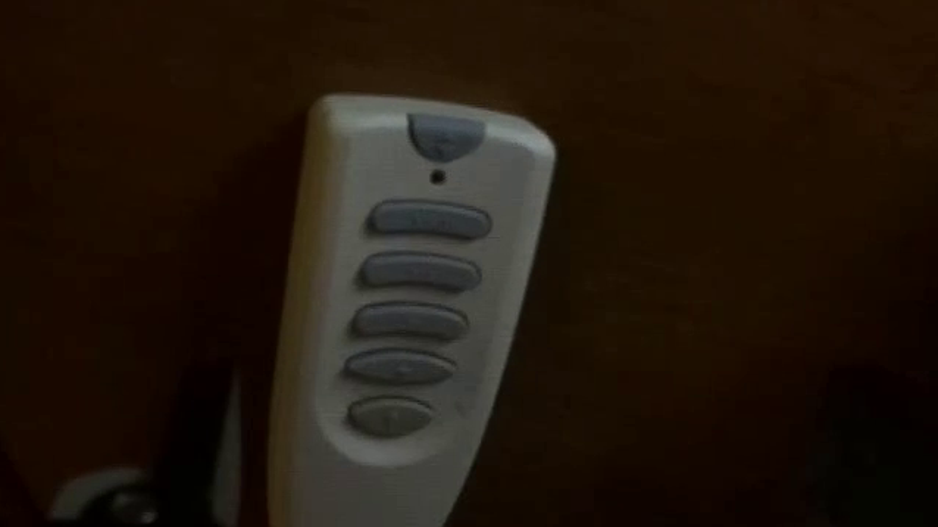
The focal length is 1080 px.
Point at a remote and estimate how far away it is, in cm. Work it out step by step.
Pixel: (418, 333)
Edge pixels: (283, 326), (504, 367)
Apparent span = sqrt((504 - 283)^2 + (367 - 326)^2) = 225 px
Real span ≈ 4.9 cm
Depth = focal length * real span / apparent span = 1080 * 4.9 / 225 = 23.5 cm
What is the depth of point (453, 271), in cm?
22.3
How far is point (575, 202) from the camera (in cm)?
24.5
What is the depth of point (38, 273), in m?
0.230
